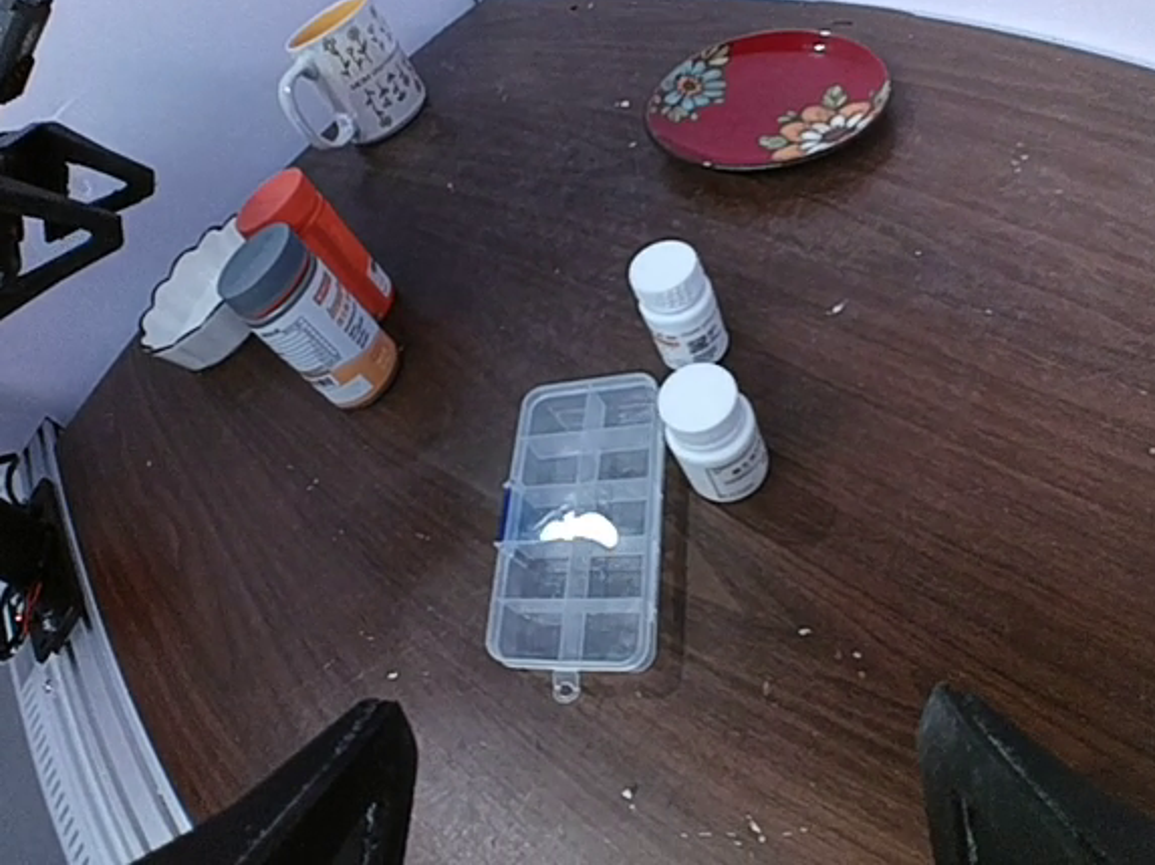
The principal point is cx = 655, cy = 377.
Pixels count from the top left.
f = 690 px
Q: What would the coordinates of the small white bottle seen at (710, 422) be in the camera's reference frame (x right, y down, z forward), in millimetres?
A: (19, 16, 233)
